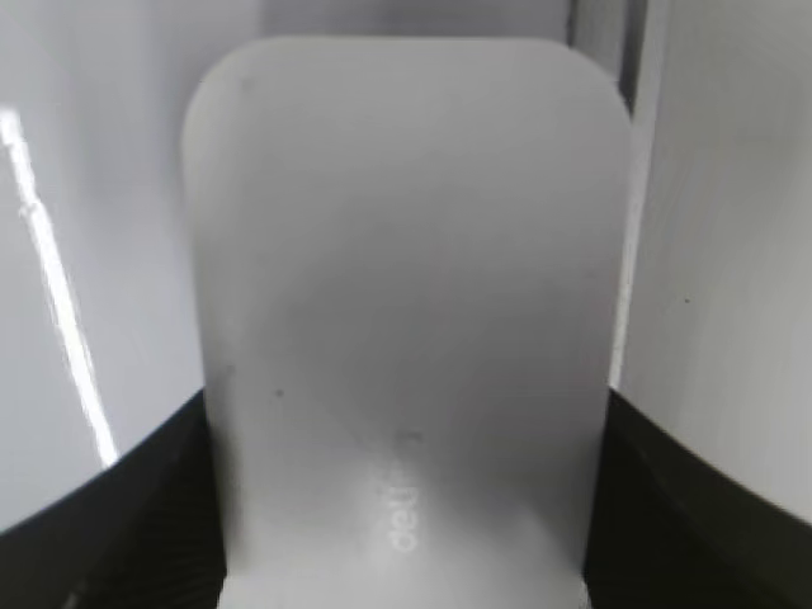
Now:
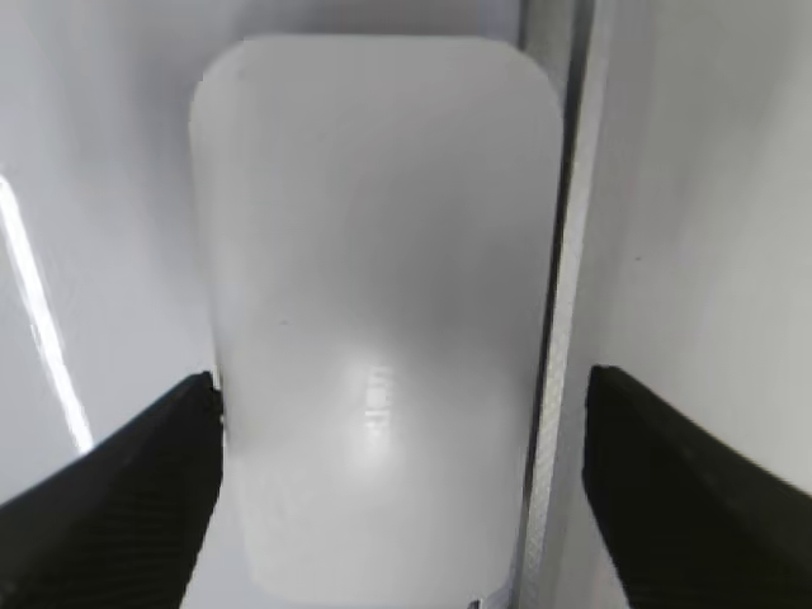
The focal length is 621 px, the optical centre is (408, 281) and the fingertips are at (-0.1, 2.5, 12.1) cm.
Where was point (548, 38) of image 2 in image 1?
[599, 28]
